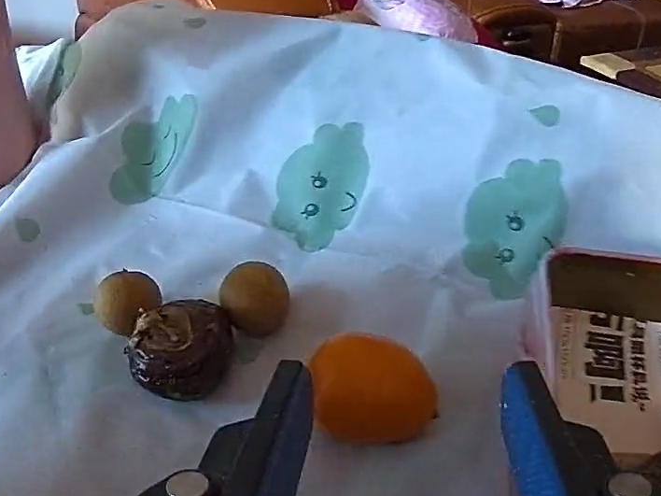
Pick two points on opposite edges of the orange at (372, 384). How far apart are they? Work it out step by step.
Physical span ≈ 3.3 cm
Edges: (370, 334), (375, 442)
Span in pixels = √((375 - 370)² + (442 - 334)²) = 108 px
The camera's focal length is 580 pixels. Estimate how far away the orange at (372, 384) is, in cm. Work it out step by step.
Distance from the camera = focal length × physical span / span in pixels = 580 × 3.3 / 108 = 17.7 cm
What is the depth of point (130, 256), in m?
0.233
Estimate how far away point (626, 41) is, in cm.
243.4
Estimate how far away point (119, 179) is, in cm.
26.5
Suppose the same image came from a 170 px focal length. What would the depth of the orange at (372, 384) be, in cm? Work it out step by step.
Distance from the camera = focal length × physical span / span in pixels = 170 × 3.3 / 108 = 5.2 cm
